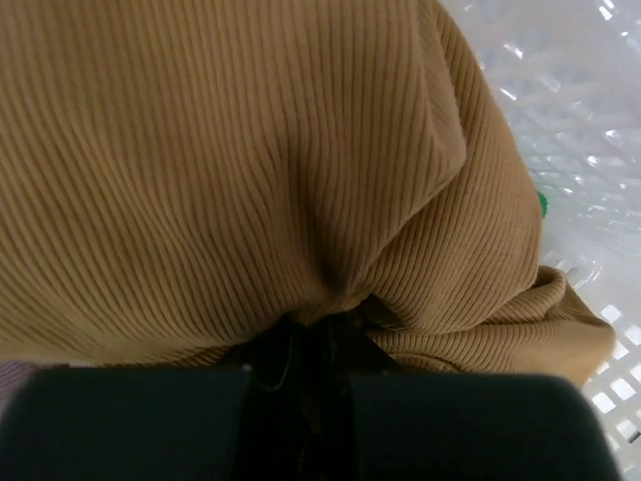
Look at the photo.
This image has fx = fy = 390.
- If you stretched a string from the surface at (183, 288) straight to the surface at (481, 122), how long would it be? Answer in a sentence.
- Taking depth into account, the surface at (183, 288) and the surface at (481, 122) are 3.4 inches apart.
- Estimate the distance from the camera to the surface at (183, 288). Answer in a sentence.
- The distance from the camera to the surface at (183, 288) is 3.6 inches.
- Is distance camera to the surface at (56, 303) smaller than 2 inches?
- no
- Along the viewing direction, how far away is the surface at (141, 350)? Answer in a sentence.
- The camera is separated from the surface at (141, 350) by 3.8 inches.
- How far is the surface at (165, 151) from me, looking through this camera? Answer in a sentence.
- As far as I can tell, the surface at (165, 151) is 3.2 inches from the camera.
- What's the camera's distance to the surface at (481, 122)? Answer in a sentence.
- The surface at (481, 122) is at a depth of 4.0 inches.
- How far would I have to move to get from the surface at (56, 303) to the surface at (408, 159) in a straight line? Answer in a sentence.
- The direct distance between the surface at (56, 303) and the surface at (408, 159) works out to 3.3 inches.
